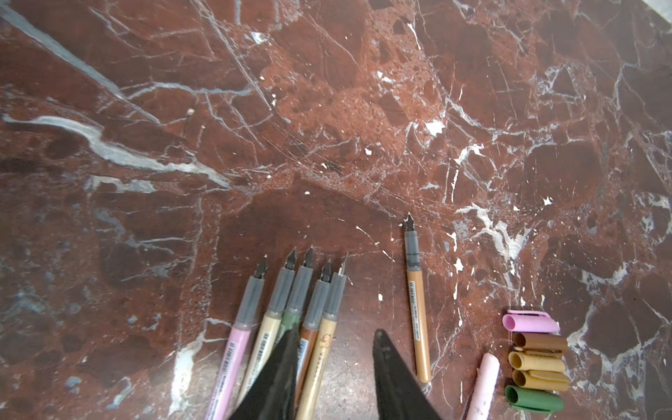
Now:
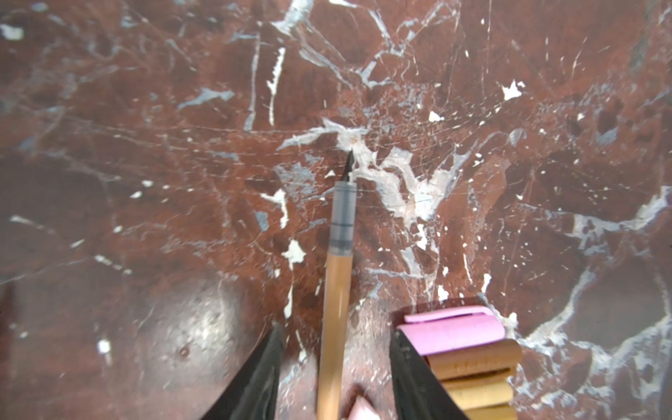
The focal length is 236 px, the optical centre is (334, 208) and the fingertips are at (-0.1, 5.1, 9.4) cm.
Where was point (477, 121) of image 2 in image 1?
[533, 213]
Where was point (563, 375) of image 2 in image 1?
[587, 369]
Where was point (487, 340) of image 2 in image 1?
[550, 330]
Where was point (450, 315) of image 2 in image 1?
[529, 313]
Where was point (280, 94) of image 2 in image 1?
[456, 189]
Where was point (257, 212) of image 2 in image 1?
[445, 241]
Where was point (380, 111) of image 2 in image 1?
[494, 202]
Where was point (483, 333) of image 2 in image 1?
[548, 325]
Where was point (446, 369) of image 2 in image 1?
[531, 342]
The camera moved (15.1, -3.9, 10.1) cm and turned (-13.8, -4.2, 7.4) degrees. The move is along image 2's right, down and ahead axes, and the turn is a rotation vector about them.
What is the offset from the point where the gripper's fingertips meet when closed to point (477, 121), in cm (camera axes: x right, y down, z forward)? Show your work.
Match in image 1: (533, 213)
Lens distortion: small
Corrected for the turn = (533, 213) rotated by (13.8, 4.2, -7.4) degrees = (569, 124)
Disparity in x = 569 - 477 = 92 px
Pixels from centre = 569 - 334 = 235 px
Depth = (focal length · move right - pixels from centre · move ahead) / disparity = (236 · 15.1 - 235 · 10.1) / 92 = (3563.6 - 2373.5) / 92 = 1190.1 / 92 = 12.9 cm
Right of the camera ≈ 7.8 cm
Down from the camera ≈ -4.5 cm
From the fingertips = (right, down, depth) - fingertips = (7.8, -4.5, 12.9) - (-0.1, 5.1, 9.4) = (7.9, -9.6, 3.5) cm
Is that point where the fingertips would close? no
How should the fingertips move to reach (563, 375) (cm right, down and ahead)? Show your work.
Match in image 1: (587, 369)
Lens distortion: small
Corrected for the turn = (587, 369) rotated by (13.8, 4.2, -7.4) degrees = (610, 274)
Disparity in y = 274 - 375 = -101 px
Pixels from centre = 274 - 208 = 66 px
Depth = (focal length · move down - pixels from centre · move ahead) / disparity = (236 · (-3.9) - 66 · 10.1) / (-101) = (-920.4 - 666.6) / (-101) = -1587 / (-101) = 15.7 cm
Right of the camera ≈ 15.2 cm
Down from the camera ≈ 10.4 cm
From the fingertips = (right, down, depth) - fingertips = (15.2, 10.4, 15.7) - (-0.1, 5.1, 9.4) = (15.3, 5.3, 6.3) cm
Is that point where the fingertips would close? no
